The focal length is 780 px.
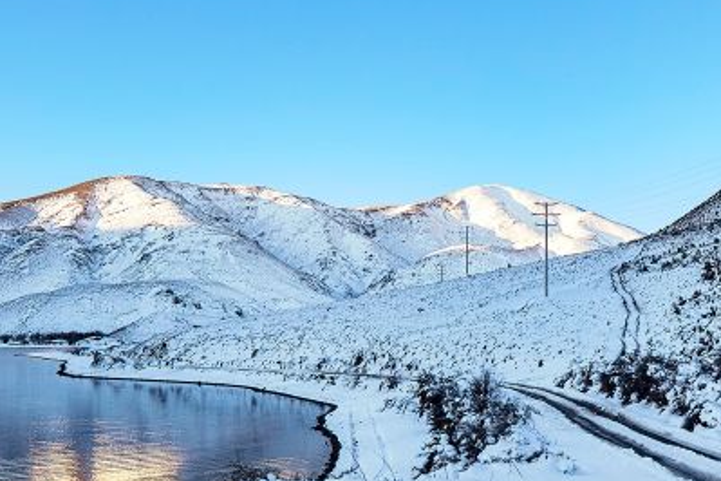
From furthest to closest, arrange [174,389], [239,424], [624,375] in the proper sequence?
[174,389] → [239,424] → [624,375]

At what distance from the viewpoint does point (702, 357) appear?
28358 millimetres

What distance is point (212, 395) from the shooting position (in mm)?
55638

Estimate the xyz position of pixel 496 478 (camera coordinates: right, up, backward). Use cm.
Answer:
(278, -486, -1518)

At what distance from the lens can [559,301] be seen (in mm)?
60981

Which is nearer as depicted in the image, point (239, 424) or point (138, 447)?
point (138, 447)

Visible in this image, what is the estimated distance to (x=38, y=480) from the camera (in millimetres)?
25487

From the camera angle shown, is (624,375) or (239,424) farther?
(239,424)

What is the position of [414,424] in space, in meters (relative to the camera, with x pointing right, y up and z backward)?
(2.36, -7.76, -31.88)

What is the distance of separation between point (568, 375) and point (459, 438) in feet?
52.3

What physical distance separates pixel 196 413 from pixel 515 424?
88.5 feet

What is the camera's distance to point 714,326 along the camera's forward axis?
36.2 m

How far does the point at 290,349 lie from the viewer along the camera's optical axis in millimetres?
70782

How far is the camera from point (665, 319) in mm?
44077

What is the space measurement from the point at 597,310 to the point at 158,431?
31.0 m

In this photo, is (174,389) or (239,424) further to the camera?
(174,389)

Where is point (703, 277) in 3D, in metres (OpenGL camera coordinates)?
(23.35, -2.57, -50.24)

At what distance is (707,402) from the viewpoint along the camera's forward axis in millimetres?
22146

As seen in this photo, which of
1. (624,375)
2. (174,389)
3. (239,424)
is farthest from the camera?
(174,389)

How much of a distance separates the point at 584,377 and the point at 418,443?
463 inches

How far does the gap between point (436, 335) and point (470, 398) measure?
31.5 m

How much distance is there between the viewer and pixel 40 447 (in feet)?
107

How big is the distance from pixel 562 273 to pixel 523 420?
55568 millimetres
